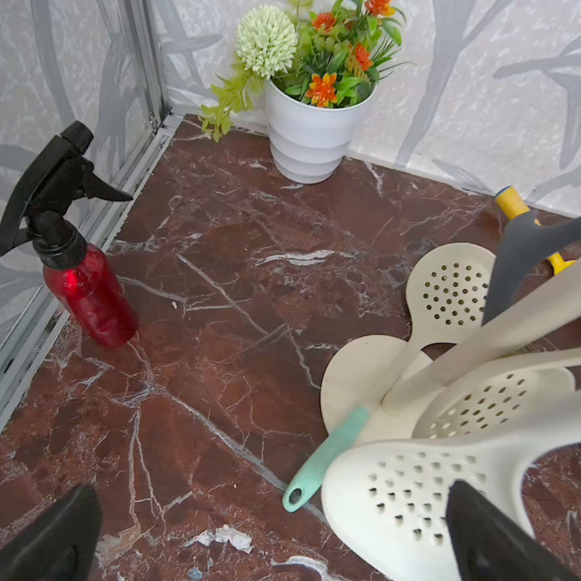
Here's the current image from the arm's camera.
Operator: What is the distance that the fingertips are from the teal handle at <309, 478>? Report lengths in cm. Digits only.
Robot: 22.3
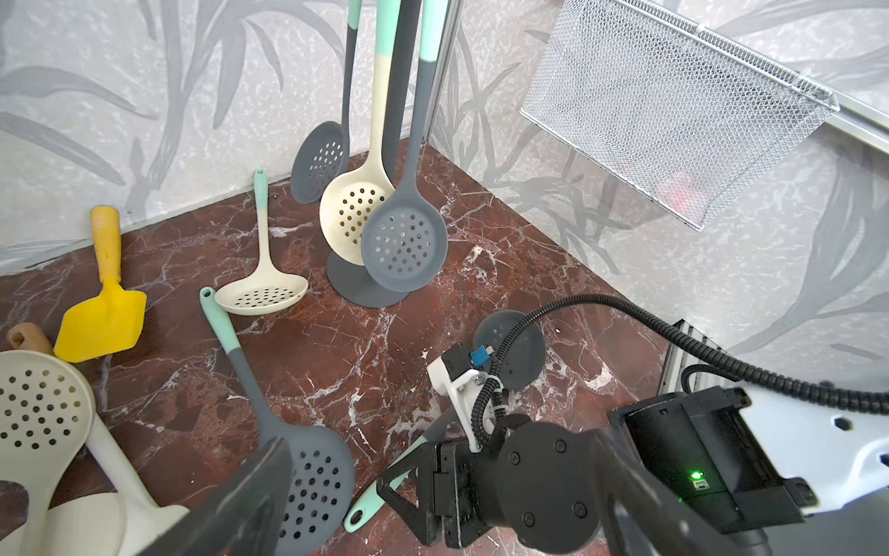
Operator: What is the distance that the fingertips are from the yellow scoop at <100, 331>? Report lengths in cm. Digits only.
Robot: 43.6
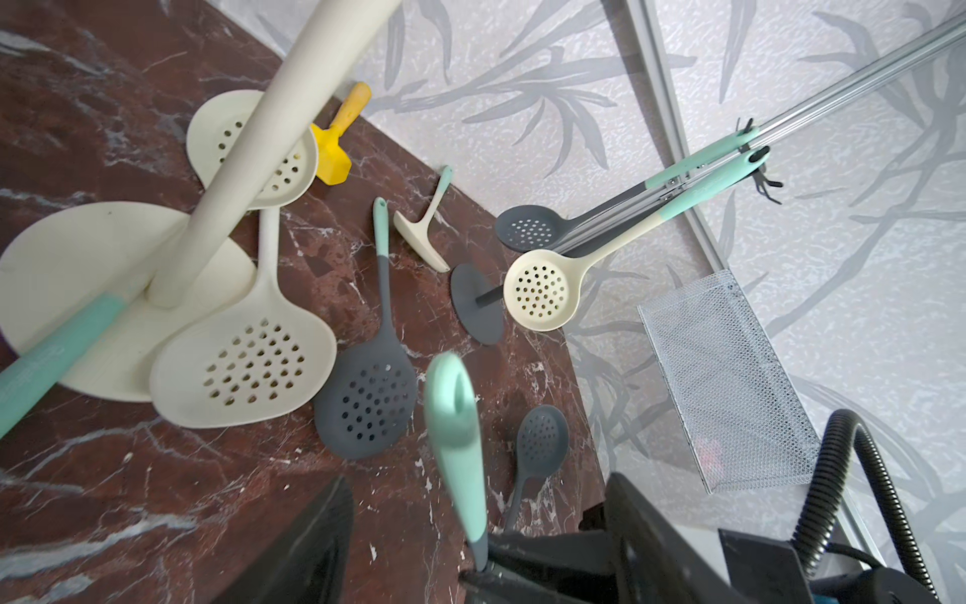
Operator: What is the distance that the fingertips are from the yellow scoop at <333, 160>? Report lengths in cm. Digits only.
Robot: 42.5
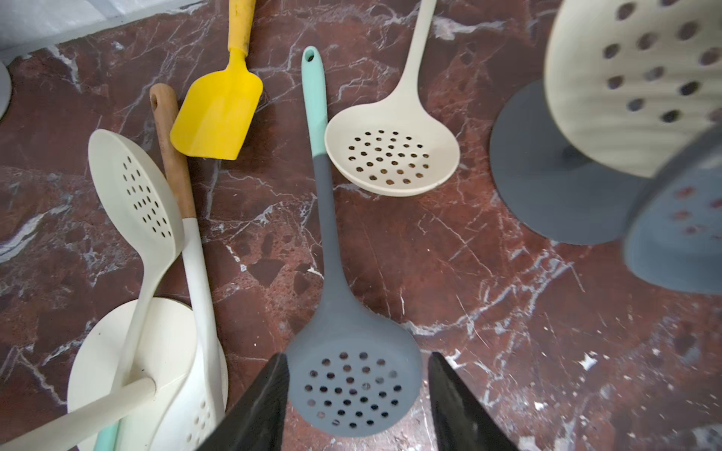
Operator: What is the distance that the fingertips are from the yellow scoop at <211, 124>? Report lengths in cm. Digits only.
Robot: 22.5
